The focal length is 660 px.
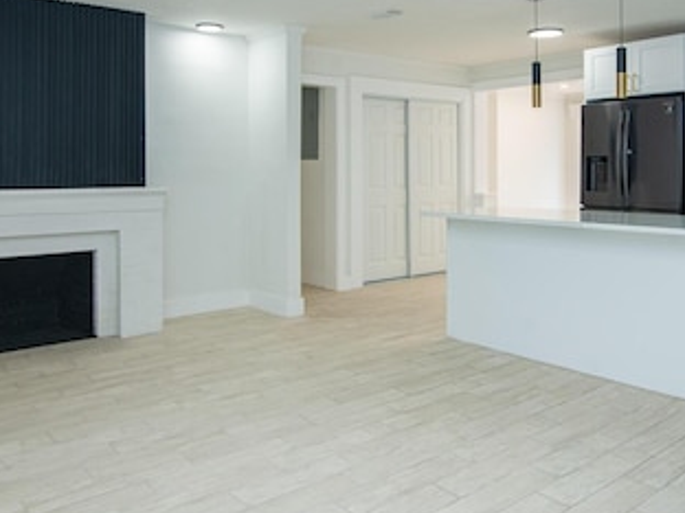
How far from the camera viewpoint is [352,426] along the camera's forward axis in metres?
3.30

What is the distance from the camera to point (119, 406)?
3.73 metres

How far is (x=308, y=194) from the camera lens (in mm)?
7381

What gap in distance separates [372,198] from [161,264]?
2654mm

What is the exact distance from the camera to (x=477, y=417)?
132 inches

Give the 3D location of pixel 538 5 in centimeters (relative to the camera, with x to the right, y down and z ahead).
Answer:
(146, -186, 456)

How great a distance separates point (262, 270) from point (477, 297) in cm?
217

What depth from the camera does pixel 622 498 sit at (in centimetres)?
250

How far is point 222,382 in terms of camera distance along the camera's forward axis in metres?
4.06

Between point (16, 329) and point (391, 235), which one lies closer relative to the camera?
point (16, 329)

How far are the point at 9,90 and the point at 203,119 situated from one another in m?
1.55

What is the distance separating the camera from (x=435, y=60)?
7.19m

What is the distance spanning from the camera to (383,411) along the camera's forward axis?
349cm

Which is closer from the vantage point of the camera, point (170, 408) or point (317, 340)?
point (170, 408)

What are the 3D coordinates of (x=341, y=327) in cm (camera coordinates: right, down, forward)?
(1, 54, 532)

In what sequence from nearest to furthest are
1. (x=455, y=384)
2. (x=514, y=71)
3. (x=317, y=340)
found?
(x=455, y=384), (x=317, y=340), (x=514, y=71)

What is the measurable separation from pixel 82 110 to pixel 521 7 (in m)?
3.40

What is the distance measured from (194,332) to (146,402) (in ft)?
5.10

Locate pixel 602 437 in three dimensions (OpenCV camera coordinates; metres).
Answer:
(1.21, 0.83, 3.06)

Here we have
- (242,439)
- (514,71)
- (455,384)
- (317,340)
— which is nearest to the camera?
(242,439)

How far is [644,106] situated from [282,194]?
3.24m

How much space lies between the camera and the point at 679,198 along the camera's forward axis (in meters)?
5.33

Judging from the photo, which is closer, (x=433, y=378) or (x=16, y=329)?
(x=433, y=378)
